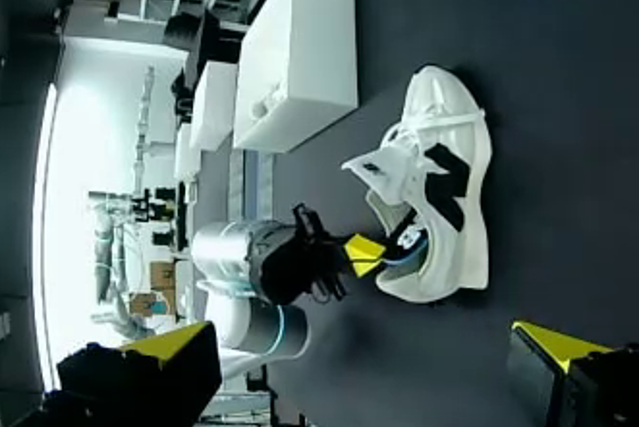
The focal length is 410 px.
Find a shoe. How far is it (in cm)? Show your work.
Location: (427, 165)
Opposite edges: (368, 201), (485, 169)
Size in the image = √((485 − 368)² + (201 − 169)²) = 121 px
Physical size ≈ 14.1 cm
Distance = focal length × physical size ÷ size in the image = 410 × 14.1 ÷ 121 = 47.8 cm
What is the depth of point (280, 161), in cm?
107.4
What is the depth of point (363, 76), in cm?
72.5
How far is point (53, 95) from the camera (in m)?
3.792
